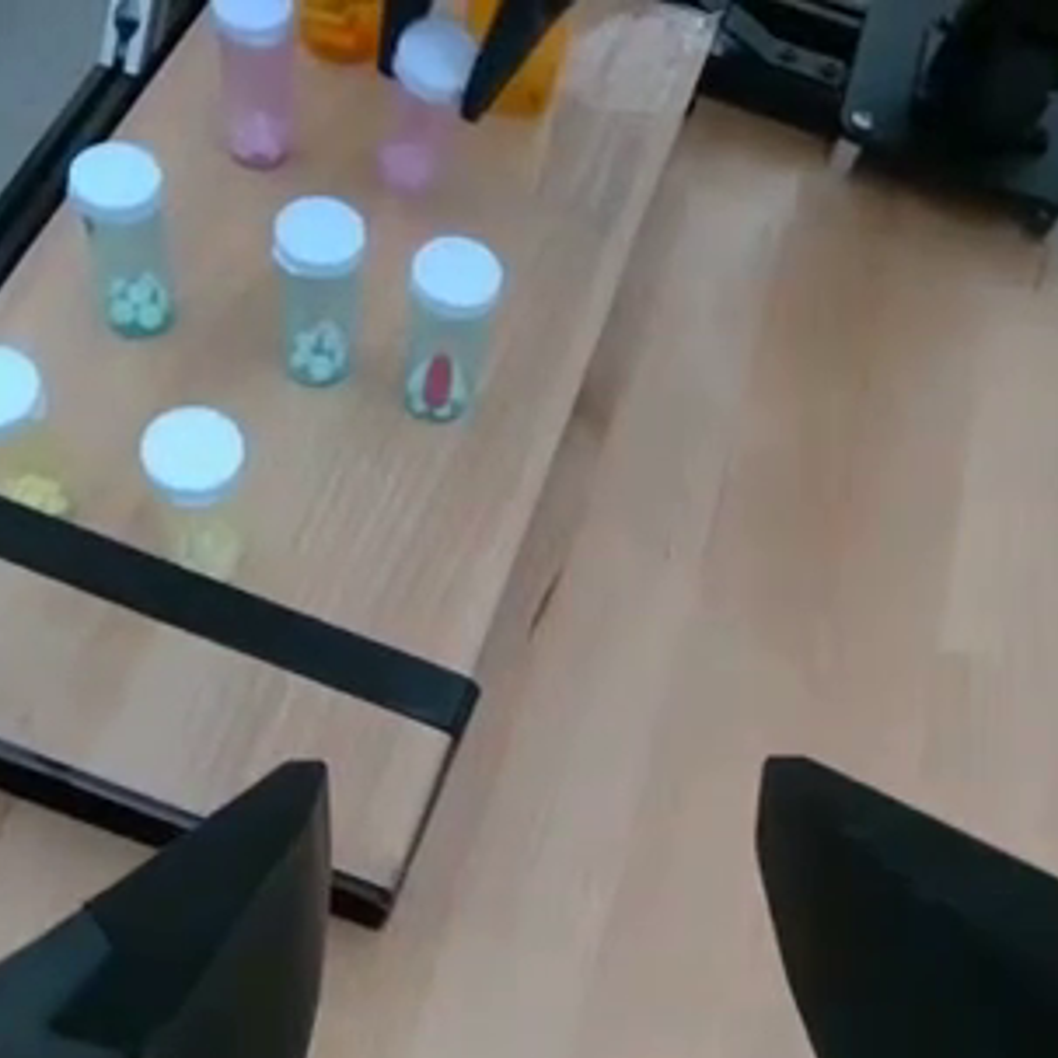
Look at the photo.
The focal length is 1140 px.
Prompt: Quick check: the white cap seen at [193, 438] wider than 5 centimeters? Return a boolean.
Response: False

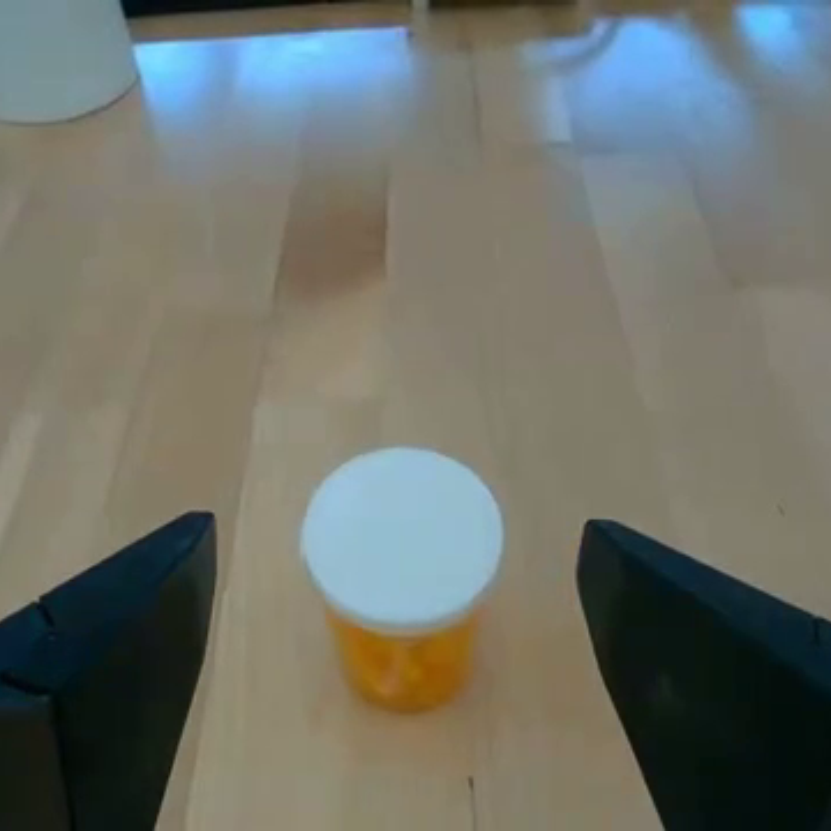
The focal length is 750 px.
Prompt: Quick check: the wide white cap wider than 1.9 centimeters? Return a boolean.
Response: True

